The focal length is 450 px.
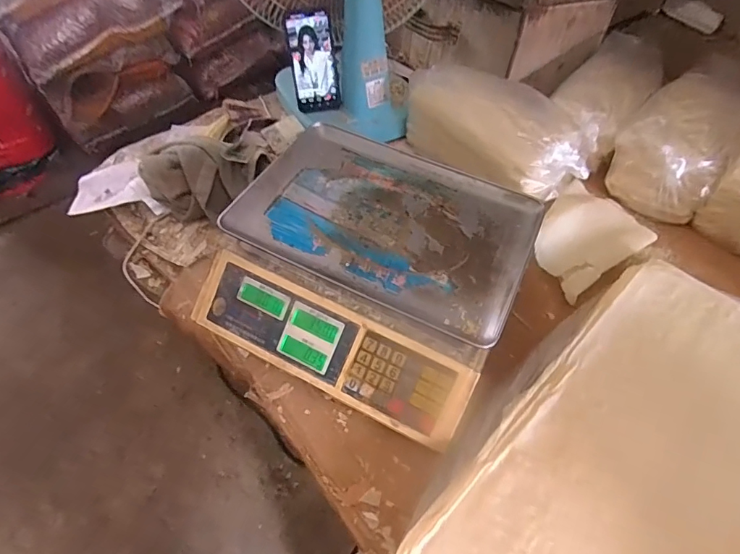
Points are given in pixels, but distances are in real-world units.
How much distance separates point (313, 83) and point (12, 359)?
936 mm

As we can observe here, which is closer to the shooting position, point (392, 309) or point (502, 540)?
point (502, 540)

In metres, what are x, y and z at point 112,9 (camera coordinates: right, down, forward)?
(-0.710, -0.740, 1.243)

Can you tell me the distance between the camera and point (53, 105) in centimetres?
129.3

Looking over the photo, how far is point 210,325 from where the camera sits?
539 millimetres

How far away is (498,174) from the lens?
68.0 cm

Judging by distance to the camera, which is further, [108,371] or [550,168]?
[108,371]

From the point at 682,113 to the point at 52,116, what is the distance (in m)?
1.538

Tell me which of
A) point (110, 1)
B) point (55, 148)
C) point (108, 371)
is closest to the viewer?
point (108, 371)

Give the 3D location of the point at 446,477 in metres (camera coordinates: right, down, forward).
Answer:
(0.079, 0.209, 0.469)

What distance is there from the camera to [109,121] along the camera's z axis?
55.92 inches

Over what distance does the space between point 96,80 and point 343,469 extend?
4.538ft

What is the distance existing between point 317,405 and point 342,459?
0.066m

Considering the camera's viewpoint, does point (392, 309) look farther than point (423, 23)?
No

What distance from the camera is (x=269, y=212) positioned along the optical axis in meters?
0.538

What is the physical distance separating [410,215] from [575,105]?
0.369 metres

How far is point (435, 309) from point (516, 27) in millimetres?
537

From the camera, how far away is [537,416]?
1.545 ft

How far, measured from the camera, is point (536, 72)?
0.834 metres

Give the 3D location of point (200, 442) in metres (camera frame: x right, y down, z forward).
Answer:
(-0.354, 0.348, 0.945)

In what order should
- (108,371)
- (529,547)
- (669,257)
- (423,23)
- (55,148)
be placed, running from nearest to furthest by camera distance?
(529,547) < (669,257) < (423,23) < (108,371) < (55,148)

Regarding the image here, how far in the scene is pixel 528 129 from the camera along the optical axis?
64.8 centimetres

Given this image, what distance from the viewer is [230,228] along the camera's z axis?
1.682 feet
